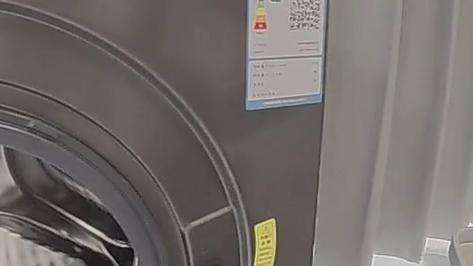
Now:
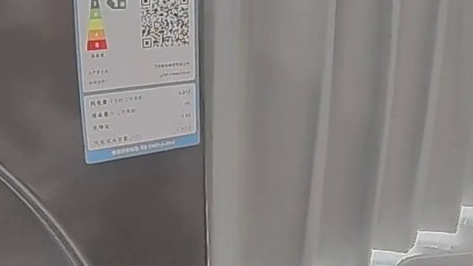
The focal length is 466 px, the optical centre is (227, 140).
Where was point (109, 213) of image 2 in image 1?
[256, 149]
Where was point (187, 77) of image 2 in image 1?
[316, 53]
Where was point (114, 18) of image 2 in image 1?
[272, 7]
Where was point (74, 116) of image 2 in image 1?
[241, 75]
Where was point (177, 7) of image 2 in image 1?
[313, 2]
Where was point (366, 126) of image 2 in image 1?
[425, 118]
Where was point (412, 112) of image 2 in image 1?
[467, 108]
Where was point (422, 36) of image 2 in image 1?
out of view
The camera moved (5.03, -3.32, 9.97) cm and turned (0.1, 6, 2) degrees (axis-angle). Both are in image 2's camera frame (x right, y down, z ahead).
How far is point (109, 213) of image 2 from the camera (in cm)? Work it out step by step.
Same point in image 1: (256, 149)
Lens distortion: small
With the camera's turn undone = (256, 149) rotated by (-0.1, -6, -2) degrees = (207, 150)
Disparity in x = 207 - 109 = 98 px
Pixels from centre = 207 - 227 = -20 px
Depth = (focal length · move right - pixels from centre · move ahead) / disparity = (466 · 5.03 - (-20) · 9.97) / 98 = (2343.98 - (-199.4)) / 98 = 2543.38 / 98 = 26.0 cm
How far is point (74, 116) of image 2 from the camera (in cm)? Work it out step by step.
Same point in image 1: (241, 75)
Lens distortion: small
With the camera's turn undone = (241, 75) rotated by (-0.1, -6, -2) degrees = (190, 76)
Disparity in x = 190 - 74 = 116 px
Pixels from centre = 190 - 227 = -37 px
Depth = (focal length · move right - pixels from centre · move ahead) / disparity = (466 · 5.03 - (-37) · 9.97) / 116 = (2343.98 - (-368.89)) / 116 = 2712.87 / 116 = 23.4 cm
